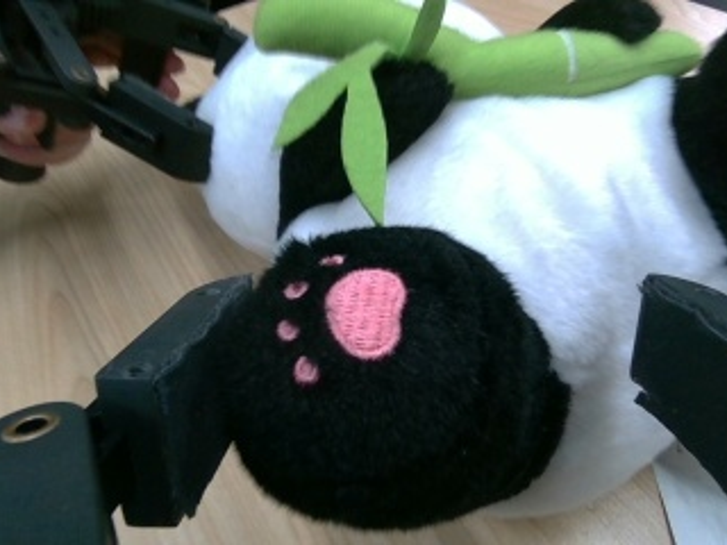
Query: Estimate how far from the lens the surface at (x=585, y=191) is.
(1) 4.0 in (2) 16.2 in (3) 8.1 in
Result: (1)
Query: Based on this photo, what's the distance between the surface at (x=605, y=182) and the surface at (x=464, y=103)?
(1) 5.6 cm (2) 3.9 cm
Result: (2)
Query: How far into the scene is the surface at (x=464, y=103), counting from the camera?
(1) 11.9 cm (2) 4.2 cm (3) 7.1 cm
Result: (1)
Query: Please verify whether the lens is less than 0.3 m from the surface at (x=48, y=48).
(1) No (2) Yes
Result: (2)
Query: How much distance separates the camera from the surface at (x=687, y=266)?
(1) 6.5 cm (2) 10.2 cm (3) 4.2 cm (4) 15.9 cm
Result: (2)
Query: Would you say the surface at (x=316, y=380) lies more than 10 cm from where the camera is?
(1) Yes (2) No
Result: (2)
